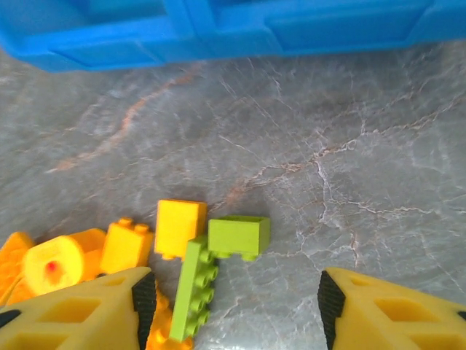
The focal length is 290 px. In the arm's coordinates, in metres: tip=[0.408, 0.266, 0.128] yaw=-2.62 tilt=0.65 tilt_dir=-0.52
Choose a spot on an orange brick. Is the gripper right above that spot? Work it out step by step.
Orange brick: at (128, 242)
Spot straight below the gripper: (291, 239)
Offset right in the picture ≈ -0.118 m
Offset up in the picture ≈ -0.006 m
Picture right, in the arm's axes = (cos(yaw), sin(yaw)) = (cos(-2.62), sin(-2.62)) = (-0.867, -0.498)
Picture up, in the arm's axes = (-sin(yaw), cos(yaw)) = (0.498, -0.867)
Move = offset right × picture right + offset up × picture up = -0.118 × (-0.867, -0.498) + (-0.006) × (0.498, -0.867) = (0.099, 0.064) m
Target = tip + move = (0.408, 0.266) + (0.099, 0.064) = (0.507, 0.330) m
Distance to move = √(0.099² + 0.064²) = 0.118 m
Lined up (within 0.02 m)? 0.118 ≥ 0.02, so no
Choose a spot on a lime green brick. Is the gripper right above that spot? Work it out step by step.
Lime green brick: at (194, 293)
Spot straight below the gripper: (291, 239)
Offset right in the picture ≈ -0.058 m
Offset up in the picture ≈ -0.034 m
Picture right, in the arm's axes = (cos(yaw), sin(yaw)) = (cos(-2.62), sin(-2.62)) = (-0.867, -0.498)
Picture up, in the arm's axes = (-sin(yaw), cos(yaw)) = (0.498, -0.867)
Move = offset right × picture right + offset up × picture up = -0.058 × (-0.867, -0.498) + (-0.034) × (0.498, -0.867) = (0.033, 0.058) m
Target = tip + move = (0.408, 0.266) + (0.033, 0.058) = (0.441, 0.324) m
Distance to move = √(0.033² + 0.058²) = 0.067 m
Lined up (within 0.02 m)? 0.067 ≥ 0.02, so no
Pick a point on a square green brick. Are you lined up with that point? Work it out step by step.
Square green brick: at (240, 235)
Spot straight below the gripper: (291, 239)
Offset right in the picture ≈ -0.025 m
Offset up in the picture ≈ 0.005 m
Picture right, in the arm's axes = (cos(yaw), sin(yaw)) = (cos(-2.62), sin(-2.62)) = (-0.867, -0.498)
Picture up, in the arm's axes = (-sin(yaw), cos(yaw)) = (0.498, -0.867)
Move = offset right × picture right + offset up × picture up = -0.025 × (-0.867, -0.498) + 0.005 × (0.498, -0.867) = (0.024, 0.008) m
Target = tip + move = (0.408, 0.266) + (0.024, 0.008) = (0.432, 0.274) m
Distance to move = √(0.024² + 0.008²) = 0.025 m
Lined up (within 0.02 m)? 0.025 ≥ 0.02, so no
